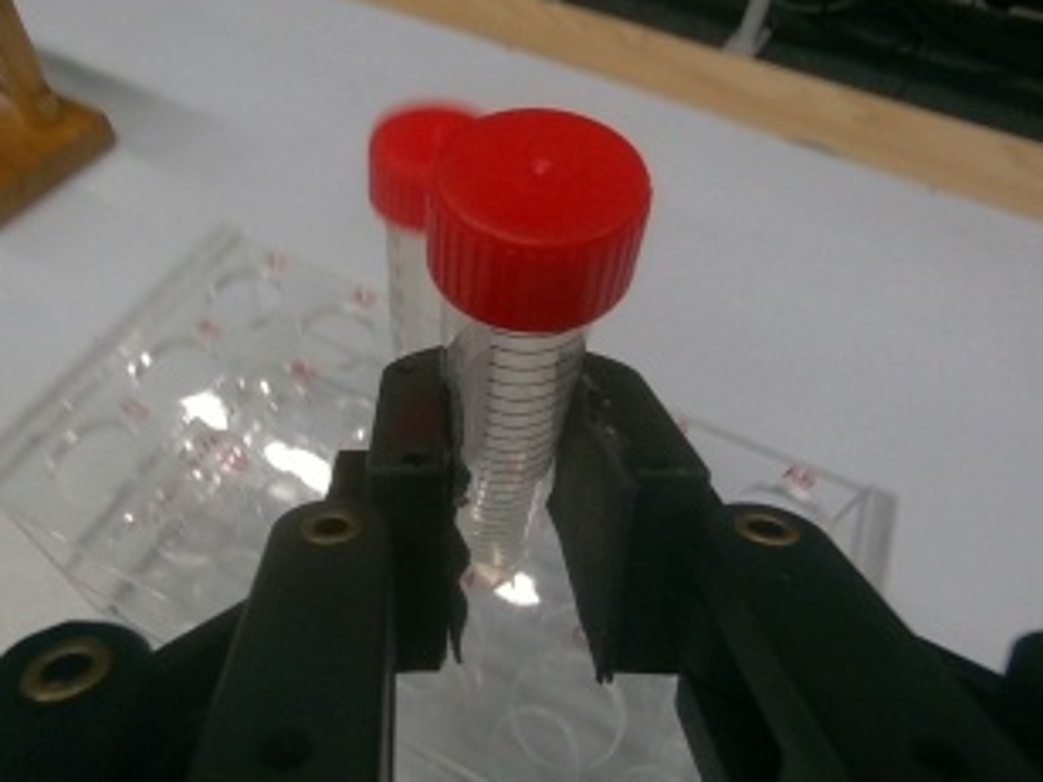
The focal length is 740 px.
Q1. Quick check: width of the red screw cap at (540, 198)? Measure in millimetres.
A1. 16 mm

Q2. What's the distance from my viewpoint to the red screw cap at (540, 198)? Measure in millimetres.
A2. 55 mm

